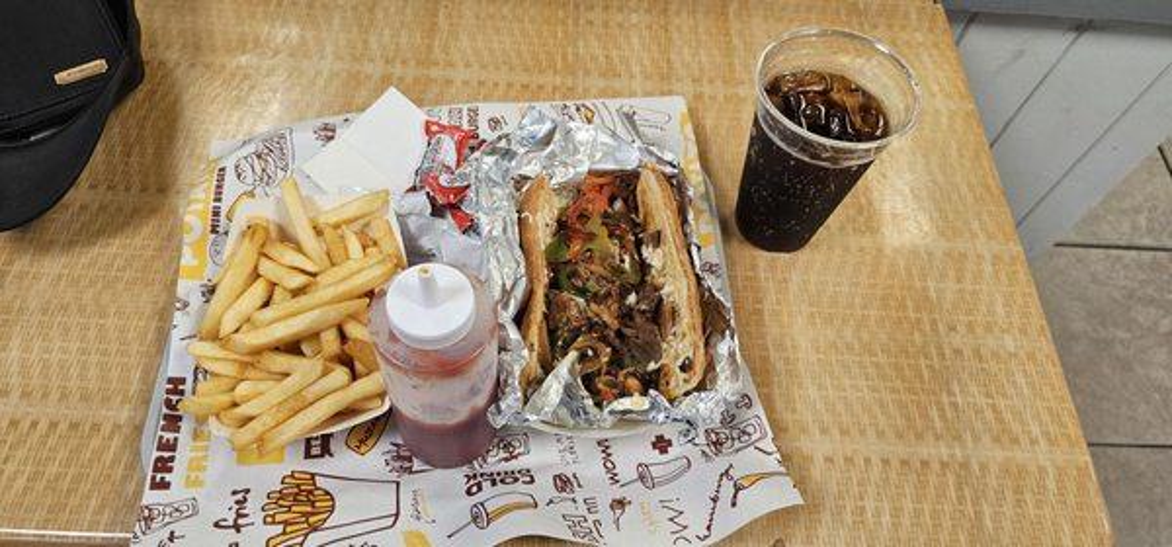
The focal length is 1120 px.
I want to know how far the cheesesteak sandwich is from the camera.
73 centimetres.
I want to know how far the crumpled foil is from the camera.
71 centimetres.
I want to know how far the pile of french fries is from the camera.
67 centimetres.
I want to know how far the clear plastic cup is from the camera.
71 centimetres.
